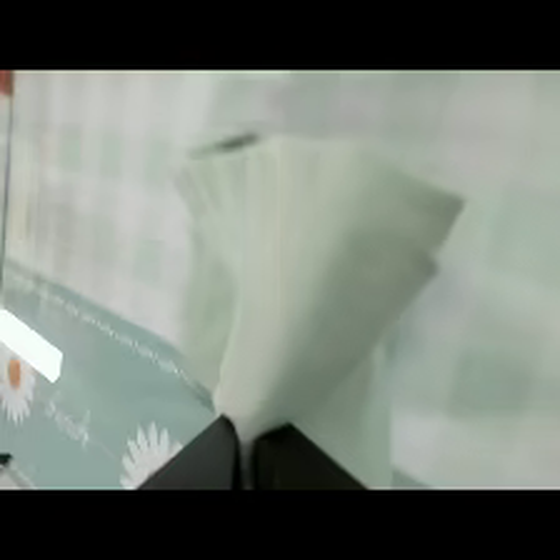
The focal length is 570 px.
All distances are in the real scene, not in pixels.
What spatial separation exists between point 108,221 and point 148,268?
0.267 ft

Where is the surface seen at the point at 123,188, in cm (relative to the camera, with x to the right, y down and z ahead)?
(-11.3, -11.6, 54.4)

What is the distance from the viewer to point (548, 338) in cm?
27.9

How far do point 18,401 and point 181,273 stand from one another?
392 millimetres

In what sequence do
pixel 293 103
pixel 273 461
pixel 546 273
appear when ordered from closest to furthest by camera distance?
1. pixel 273 461
2. pixel 546 273
3. pixel 293 103

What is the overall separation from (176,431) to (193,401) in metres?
0.04

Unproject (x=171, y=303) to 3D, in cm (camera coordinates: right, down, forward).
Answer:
(-6.3, -0.6, 50.3)

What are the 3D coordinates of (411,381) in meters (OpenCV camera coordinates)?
(0.098, 0.041, 0.333)

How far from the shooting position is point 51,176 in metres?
0.65

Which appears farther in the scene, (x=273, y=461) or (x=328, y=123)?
(x=328, y=123)

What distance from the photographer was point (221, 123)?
441mm

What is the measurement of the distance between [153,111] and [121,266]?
148 millimetres

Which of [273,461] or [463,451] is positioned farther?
[463,451]

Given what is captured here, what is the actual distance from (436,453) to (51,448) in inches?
20.02

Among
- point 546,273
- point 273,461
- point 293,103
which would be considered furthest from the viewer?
point 293,103

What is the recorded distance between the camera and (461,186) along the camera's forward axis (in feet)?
0.99

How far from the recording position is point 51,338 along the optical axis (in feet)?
2.23

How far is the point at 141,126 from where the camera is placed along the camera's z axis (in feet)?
1.70

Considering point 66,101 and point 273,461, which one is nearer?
point 273,461

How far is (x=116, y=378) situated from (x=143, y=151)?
0.740 feet

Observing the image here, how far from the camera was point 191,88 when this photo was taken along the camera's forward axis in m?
0.47

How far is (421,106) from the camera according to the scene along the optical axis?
31.3 cm

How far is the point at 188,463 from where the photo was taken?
5.67 inches
